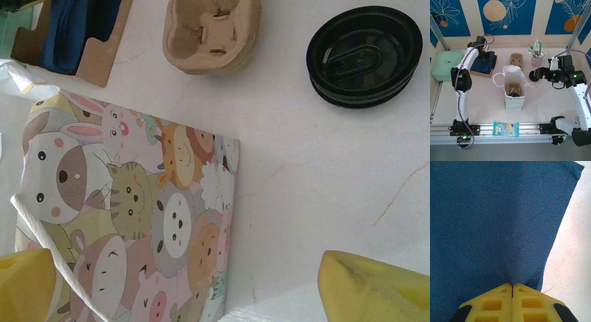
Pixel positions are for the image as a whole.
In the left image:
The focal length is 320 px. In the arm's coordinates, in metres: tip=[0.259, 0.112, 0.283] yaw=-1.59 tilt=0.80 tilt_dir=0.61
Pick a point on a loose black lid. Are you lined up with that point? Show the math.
Loose black lid: pixel (363, 54)
Where the gripper would land if lowered straight down: (324, 219)
Offset right in the image ≈ 0.046 m
Offset up in the image ≈ 0.153 m
Image right, in the arm's axes = (cos(yaw), sin(yaw)) = (cos(-1.59), sin(-1.59)) = (-0.019, -1.000)
Image up, in the arm's axes = (-sin(yaw), cos(yaw)) = (1.000, -0.019)
Move = offset right · image right + offset up · image up = 0.046 · (-0.019, -1.000) + 0.153 · (1.000, -0.019) = (0.152, -0.049) m
New position = tip + move = (0.259, 0.112) + (0.152, -0.049) = (0.411, 0.063) m
Length of the move = √(0.152² + (-0.049)²) = 0.160 m
Lined up (within 0.02 m)? 0.160 ≥ 0.02, so no
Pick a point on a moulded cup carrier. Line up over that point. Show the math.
Moulded cup carrier: pixel (208, 16)
Where the gripper would land if lowered straight down: (324, 219)
Offset right in the image ≈ -0.111 m
Offset up in the image ≈ 0.237 m
Image right, in the arm's axes = (cos(yaw), sin(yaw)) = (cos(-1.59), sin(-1.59)) = (-0.019, -1.000)
Image up, in the arm's axes = (-sin(yaw), cos(yaw)) = (1.000, -0.019)
Move = offset right · image right + offset up · image up = -0.111 · (-0.019, -1.000) + 0.237 · (1.000, -0.019) = (0.239, 0.106) m
New position = tip + move = (0.259, 0.112) + (0.239, 0.106) = (0.498, 0.218) m
Length of the move = √(0.239² + 0.106²) = 0.261 m
Lined up before the move (within 0.02 m)? 0.261 ≥ 0.02, so no
